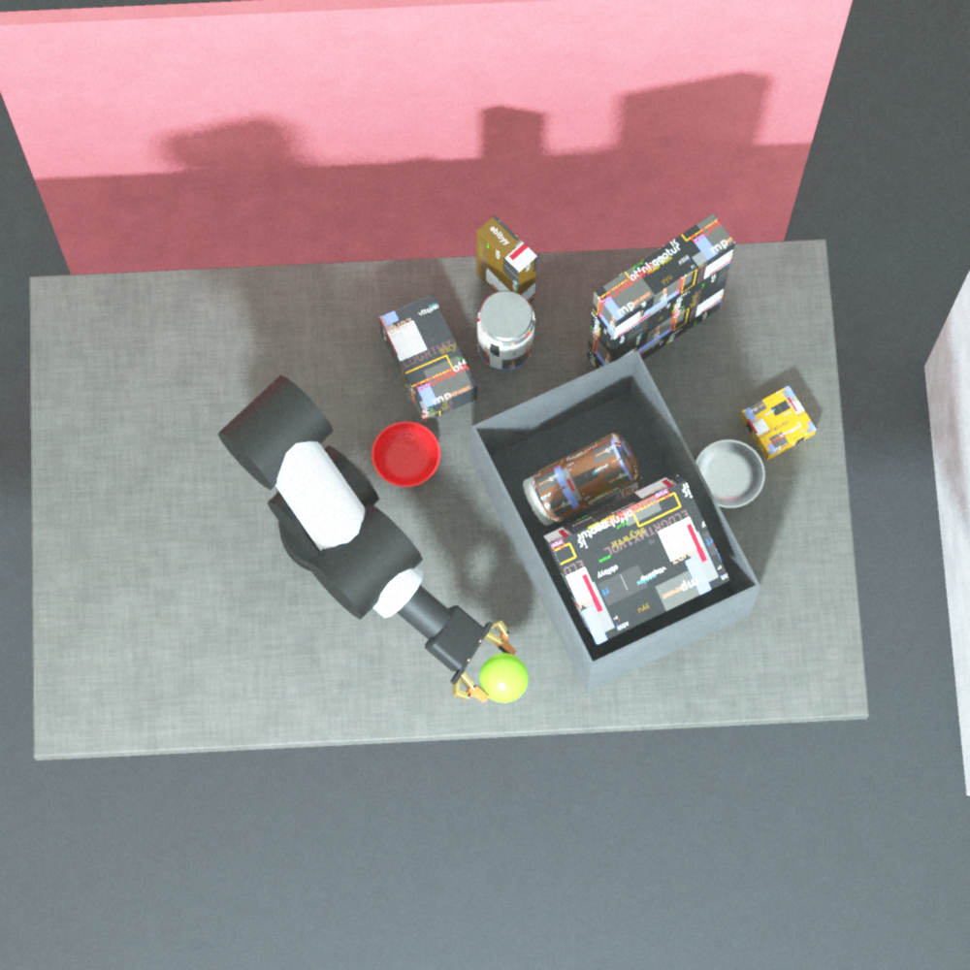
(1) Give me a length estimate for the box seen at (x=428, y=358).
Solution: close to 0.5 ft
(2) gripper aperture needed for the box seen at (x=428, y=358)?
Solution: Around 0.3 ft, I'd say.
(3) I'm about to grab the jar seen at (x=505, y=330). How wide is it?
Solution: The jar seen at (x=505, y=330): about 0.3 ft.
